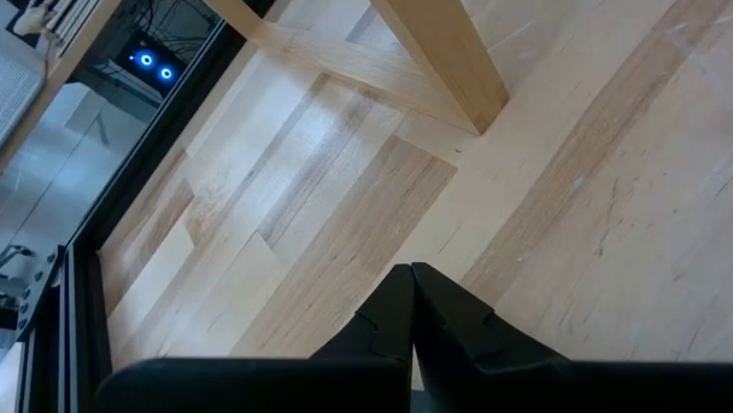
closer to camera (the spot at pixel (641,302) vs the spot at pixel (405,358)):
The spot at pixel (405,358)
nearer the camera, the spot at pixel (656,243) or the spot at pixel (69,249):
The spot at pixel (656,243)
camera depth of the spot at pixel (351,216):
0.18 m
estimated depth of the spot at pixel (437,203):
0.15 m
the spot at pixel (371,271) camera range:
0.16 m
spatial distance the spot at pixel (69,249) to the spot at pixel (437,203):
0.35 m
